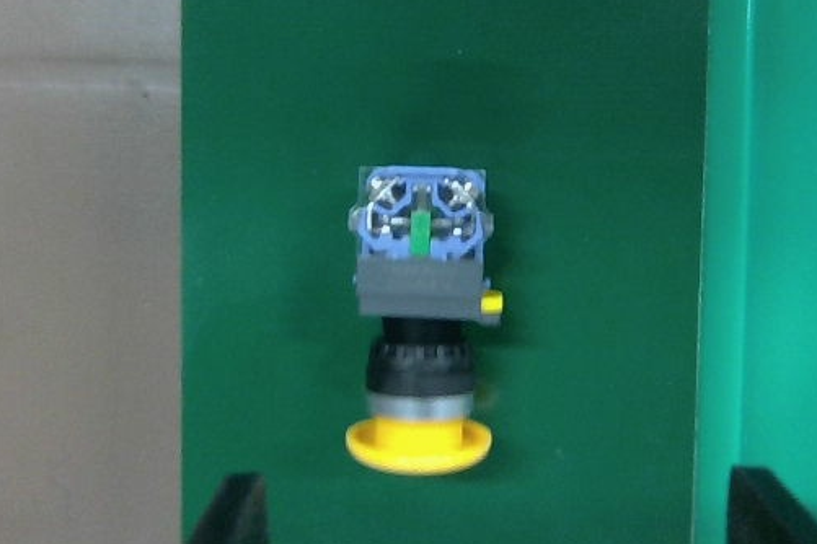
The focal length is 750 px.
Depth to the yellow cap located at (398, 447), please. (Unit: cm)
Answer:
Somewhere near 19.0 cm.
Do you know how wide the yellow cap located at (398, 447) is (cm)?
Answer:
Maybe 1.3 cm.
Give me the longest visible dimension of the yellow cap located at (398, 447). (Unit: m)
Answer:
0.037 m, roughly.
